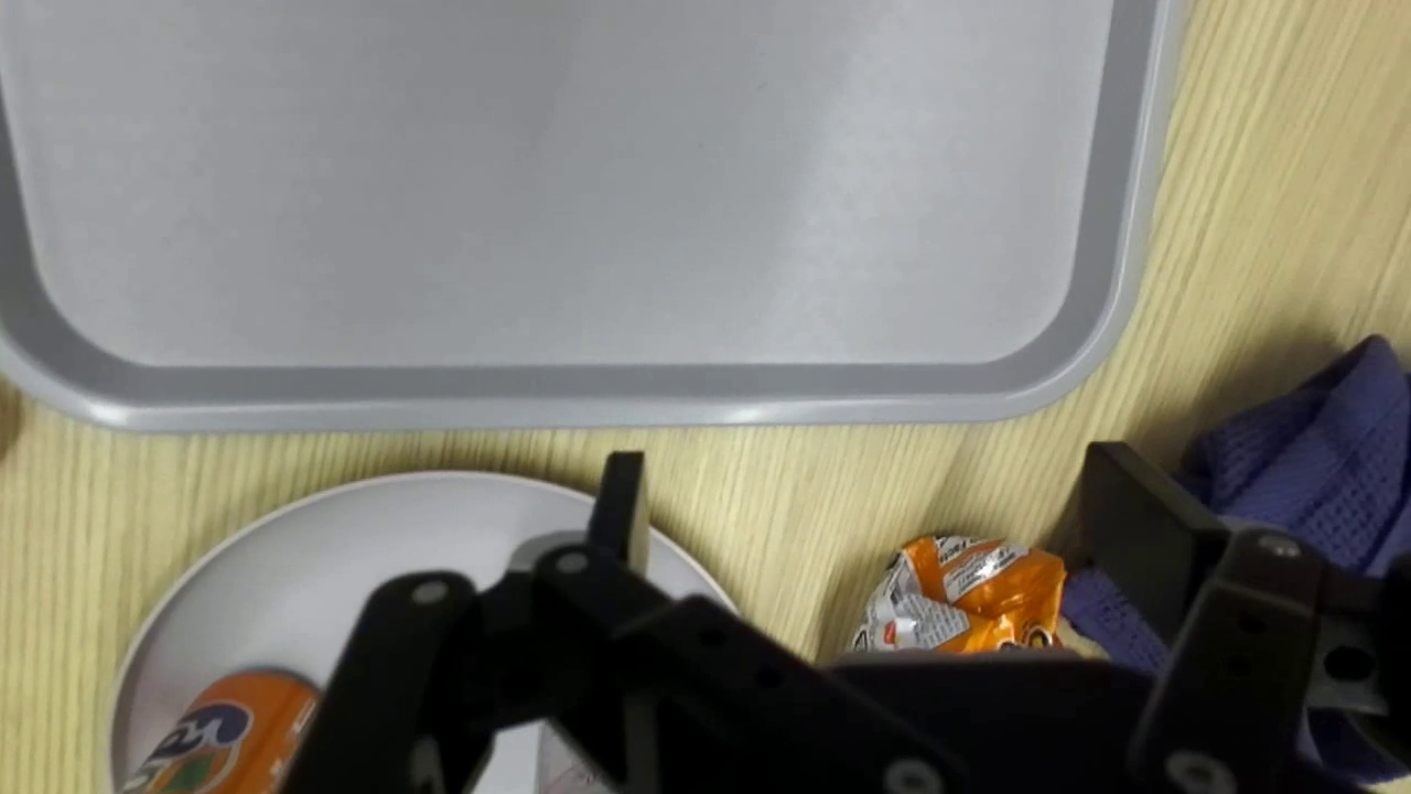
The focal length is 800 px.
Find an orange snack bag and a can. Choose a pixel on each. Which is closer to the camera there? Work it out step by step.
Orange snack bag: at (967, 597), depth ≈ 31.1 cm
Can: at (227, 748), depth ≈ 27.8 cm
Compare the depths: 27.8 < 31.1
Closer: can
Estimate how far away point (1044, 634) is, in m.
0.291
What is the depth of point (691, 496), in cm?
32.8
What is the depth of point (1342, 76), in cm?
31.5
